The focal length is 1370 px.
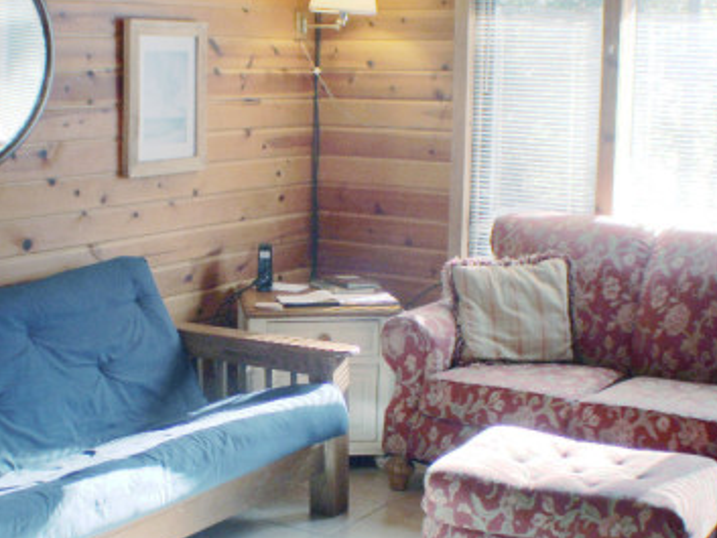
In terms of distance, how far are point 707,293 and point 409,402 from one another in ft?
3.54

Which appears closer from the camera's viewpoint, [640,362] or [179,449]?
[179,449]

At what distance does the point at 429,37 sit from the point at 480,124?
0.39 m

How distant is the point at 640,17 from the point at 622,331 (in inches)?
45.9

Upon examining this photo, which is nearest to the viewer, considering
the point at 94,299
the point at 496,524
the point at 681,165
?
the point at 496,524

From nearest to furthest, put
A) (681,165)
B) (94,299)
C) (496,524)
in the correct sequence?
(496,524), (94,299), (681,165)

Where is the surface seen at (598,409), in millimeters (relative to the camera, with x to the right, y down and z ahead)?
(753, 444, 4366)

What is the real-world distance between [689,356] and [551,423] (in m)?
0.63

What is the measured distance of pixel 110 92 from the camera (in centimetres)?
453

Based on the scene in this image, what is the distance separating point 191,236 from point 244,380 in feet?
1.99

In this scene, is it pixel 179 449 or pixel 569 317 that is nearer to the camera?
pixel 179 449

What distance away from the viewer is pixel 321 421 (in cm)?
422

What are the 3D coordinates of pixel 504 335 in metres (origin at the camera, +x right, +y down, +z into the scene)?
(0.51, 0.24, 4.85)

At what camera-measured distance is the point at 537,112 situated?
5320 mm

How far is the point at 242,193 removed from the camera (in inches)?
206

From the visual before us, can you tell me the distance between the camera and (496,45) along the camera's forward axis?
5.33 m

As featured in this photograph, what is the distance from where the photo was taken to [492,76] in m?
5.36

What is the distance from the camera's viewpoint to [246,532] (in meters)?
4.25

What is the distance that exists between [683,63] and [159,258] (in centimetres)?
201

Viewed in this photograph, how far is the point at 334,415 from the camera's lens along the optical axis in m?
4.28

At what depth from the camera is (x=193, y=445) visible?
12.3 ft

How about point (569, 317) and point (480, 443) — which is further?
point (569, 317)

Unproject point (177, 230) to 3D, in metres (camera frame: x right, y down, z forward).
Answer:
(-0.65, -0.14, 4.90)
